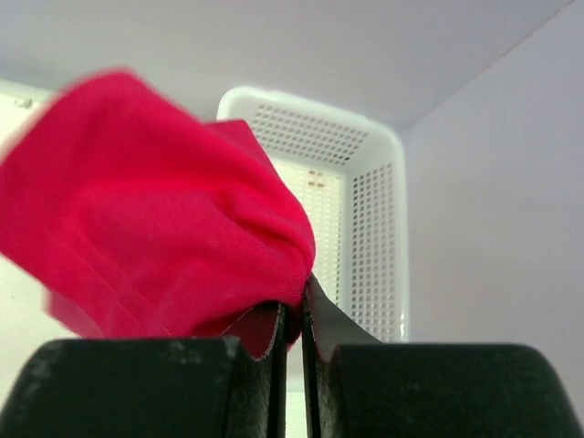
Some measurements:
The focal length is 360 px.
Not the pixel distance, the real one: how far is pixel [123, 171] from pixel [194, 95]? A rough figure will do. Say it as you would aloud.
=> thirty-eight centimetres
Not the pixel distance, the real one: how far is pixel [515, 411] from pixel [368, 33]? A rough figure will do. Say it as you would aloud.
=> forty centimetres
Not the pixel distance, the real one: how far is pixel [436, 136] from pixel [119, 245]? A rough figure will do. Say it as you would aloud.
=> forty-four centimetres
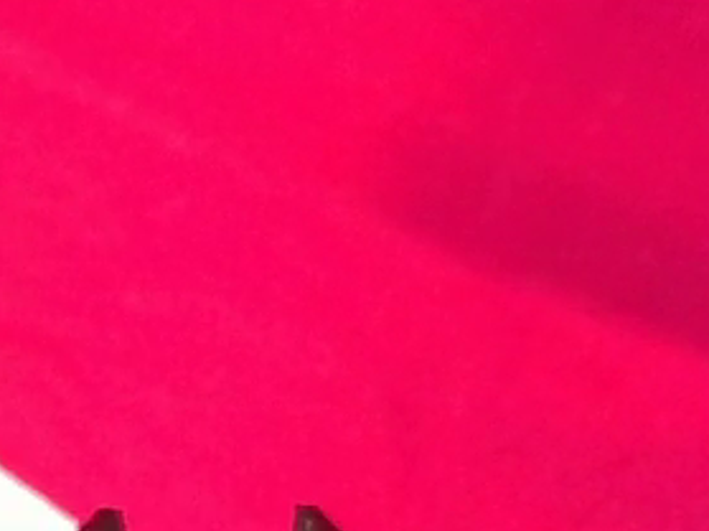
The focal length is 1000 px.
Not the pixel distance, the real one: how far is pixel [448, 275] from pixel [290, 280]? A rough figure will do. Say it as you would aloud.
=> four centimetres
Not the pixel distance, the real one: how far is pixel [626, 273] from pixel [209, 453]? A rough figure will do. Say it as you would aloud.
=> eleven centimetres
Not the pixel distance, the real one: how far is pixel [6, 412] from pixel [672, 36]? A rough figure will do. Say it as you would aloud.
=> twenty centimetres
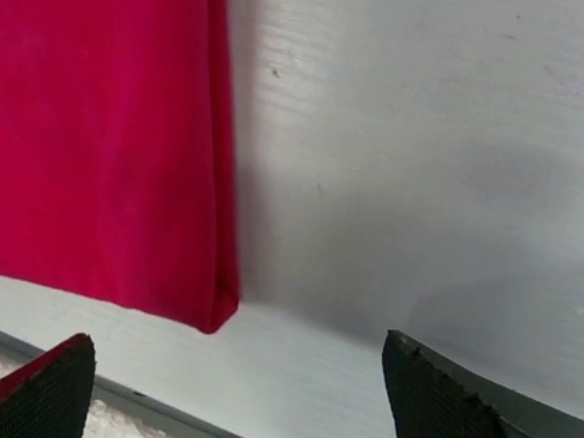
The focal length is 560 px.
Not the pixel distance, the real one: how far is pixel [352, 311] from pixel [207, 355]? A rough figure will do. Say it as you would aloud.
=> six centimetres
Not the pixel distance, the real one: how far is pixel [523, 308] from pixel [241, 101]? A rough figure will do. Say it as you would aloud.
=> nine centimetres
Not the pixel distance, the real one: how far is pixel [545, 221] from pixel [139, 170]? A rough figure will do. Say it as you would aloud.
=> ten centimetres
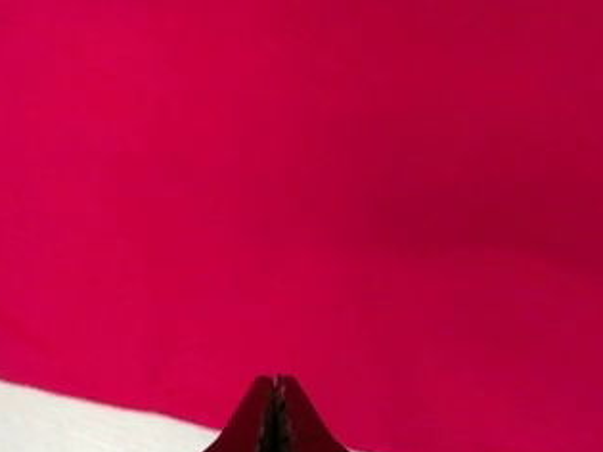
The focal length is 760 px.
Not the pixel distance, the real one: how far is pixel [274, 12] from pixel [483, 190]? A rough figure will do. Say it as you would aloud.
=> six centimetres
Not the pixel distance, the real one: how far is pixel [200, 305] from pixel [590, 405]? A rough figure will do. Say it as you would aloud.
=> eleven centimetres
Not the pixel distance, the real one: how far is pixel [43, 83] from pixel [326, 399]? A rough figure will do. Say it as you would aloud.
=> twelve centimetres
